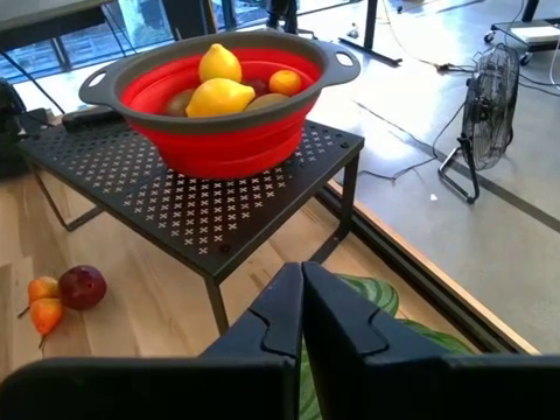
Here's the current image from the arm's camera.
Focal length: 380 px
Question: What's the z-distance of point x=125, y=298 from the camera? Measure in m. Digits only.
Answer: 0.417

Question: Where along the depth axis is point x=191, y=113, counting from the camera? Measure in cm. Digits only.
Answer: 33.5

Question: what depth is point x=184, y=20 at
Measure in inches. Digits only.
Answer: 131.1

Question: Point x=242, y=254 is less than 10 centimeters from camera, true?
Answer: No.

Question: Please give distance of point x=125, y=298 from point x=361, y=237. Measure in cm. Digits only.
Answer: 28.5

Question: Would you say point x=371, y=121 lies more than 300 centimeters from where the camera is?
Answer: No.

